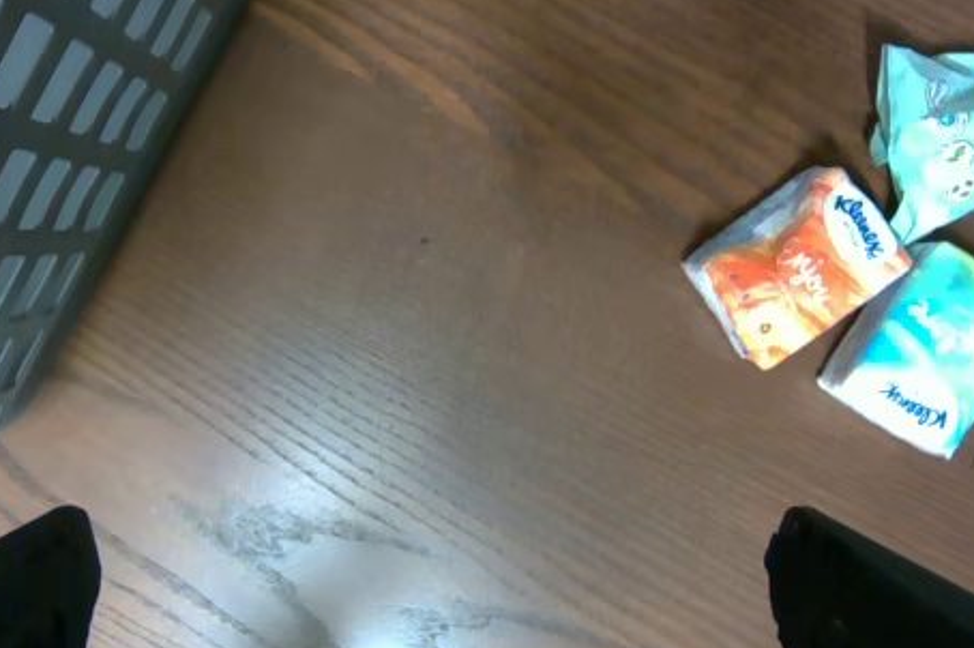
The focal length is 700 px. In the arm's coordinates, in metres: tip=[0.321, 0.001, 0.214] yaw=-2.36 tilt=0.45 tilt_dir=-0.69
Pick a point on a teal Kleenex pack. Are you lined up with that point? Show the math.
Teal Kleenex pack: at (927, 352)
Going straight down, the gripper lands at: (445, 377)
Gap right in the image ≈ 0.192 m
Gap up in the image ≈ 0.017 m
Image right, in the arm's axes = (cos(yaw), sin(yaw)) = (cos(-2.36), sin(-2.36)) = (-0.710, -0.704)
Image up, in the arm's axes = (-sin(yaw), cos(yaw)) = (0.704, -0.710)
Move = gap right * image right + gap up * image up = 0.192 * (-0.710, -0.704) + 0.017 * (0.704, -0.710) = (-0.124, -0.147) m
Target = tip + move = (0.321, 0.001) + (-0.124, -0.147) = (0.197, -0.146) m
Length of the move = sqrt((-0.124)^2 + (-0.147)^2) = 0.192 m
Lined up (within 0.02 m)? 0.192 >= 0.02, so no
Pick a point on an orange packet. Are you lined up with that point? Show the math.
Orange packet: at (809, 256)
Going straight down, the gripper lands at: (445, 377)
Gap right in the image ≈ 0.143 m
Gap up in the image ≈ 0.054 m
Image right, in the arm's axes = (cos(yaw), sin(yaw)) = (cos(-2.36), sin(-2.36)) = (-0.710, -0.704)
Image up, in the arm's axes = (-sin(yaw), cos(yaw)) = (0.704, -0.710)
Move = gap right * image right + gap up * image up = 0.143 * (-0.710, -0.704) + 0.054 * (0.704, -0.710) = (-0.064, -0.139) m
Target = tip + move = (0.321, 0.001) + (-0.064, -0.139) = (0.257, -0.138) m
Length of the move = sqrt((-0.064)^2 + (-0.139)^2) = 0.153 m
Lined up (within 0.02 m)? 0.153 >= 0.02, so no
